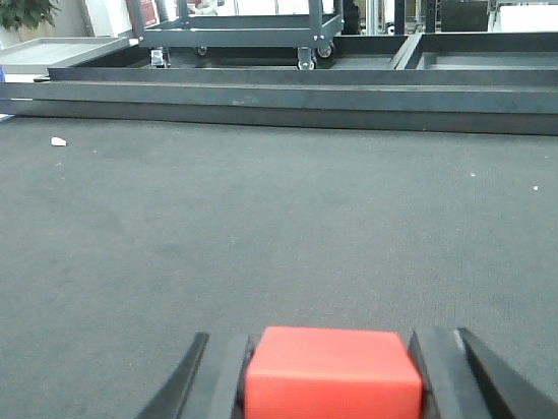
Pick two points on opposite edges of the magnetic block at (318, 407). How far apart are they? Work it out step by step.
Physical size ≈ 3.2 cm
Edge pixels: (244, 407), (420, 407)
Size in pixels = 420 − 244 = 176 px
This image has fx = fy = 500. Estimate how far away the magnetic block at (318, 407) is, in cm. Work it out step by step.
Distance from the camera = focal length × physical size ÷ size in pixels = 500 × 3.2 ÷ 176 = 9.1 cm
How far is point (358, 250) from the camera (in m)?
0.629
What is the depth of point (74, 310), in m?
0.562
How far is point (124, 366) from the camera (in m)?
0.484
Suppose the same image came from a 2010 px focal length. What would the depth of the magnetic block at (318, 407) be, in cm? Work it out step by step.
Distance from the camera = focal length × physical size ÷ size in pixels = 2010 × 3.2 ÷ 176 = 36.5 cm
